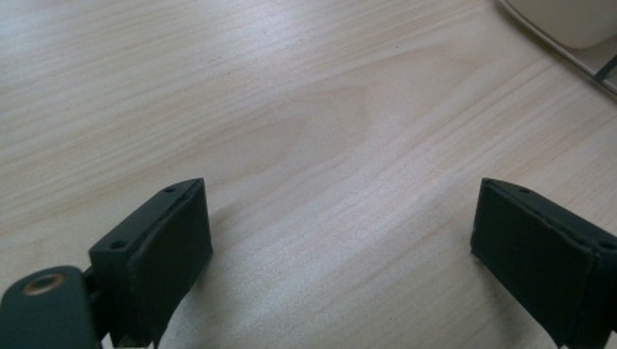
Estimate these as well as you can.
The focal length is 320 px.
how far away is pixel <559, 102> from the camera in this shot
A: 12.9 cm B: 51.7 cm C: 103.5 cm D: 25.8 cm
A
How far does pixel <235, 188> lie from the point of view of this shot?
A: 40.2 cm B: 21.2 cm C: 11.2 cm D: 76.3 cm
C
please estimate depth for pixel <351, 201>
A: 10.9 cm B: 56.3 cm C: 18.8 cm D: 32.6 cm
A
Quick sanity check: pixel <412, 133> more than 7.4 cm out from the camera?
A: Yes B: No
A
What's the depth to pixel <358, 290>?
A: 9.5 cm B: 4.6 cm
A
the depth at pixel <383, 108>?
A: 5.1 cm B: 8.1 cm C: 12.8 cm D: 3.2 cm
C
